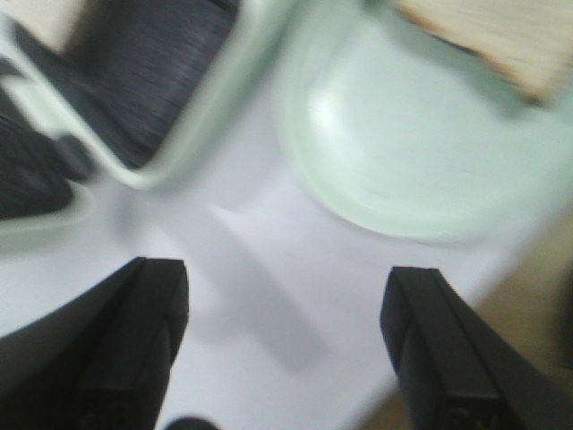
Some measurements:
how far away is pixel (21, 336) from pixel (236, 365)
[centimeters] 25.8 centimeters
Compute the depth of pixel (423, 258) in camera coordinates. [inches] 10.0 inches
